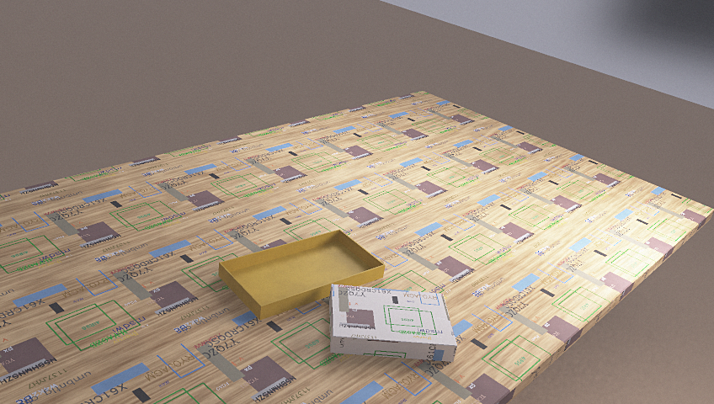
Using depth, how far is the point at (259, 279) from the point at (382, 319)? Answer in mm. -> 218mm.
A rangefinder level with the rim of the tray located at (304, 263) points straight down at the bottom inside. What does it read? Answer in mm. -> 23mm.
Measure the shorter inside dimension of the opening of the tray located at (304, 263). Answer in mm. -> 122mm.
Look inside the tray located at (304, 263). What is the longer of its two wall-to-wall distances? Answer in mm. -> 234mm.
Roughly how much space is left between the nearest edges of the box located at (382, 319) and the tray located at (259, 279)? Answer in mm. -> 7mm.
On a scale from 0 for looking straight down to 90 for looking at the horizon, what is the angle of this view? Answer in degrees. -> 62°.
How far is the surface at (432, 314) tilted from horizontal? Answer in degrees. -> 0°.
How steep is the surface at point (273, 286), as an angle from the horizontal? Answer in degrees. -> 0°.
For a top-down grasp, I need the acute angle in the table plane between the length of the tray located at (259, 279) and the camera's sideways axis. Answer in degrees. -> 38°.
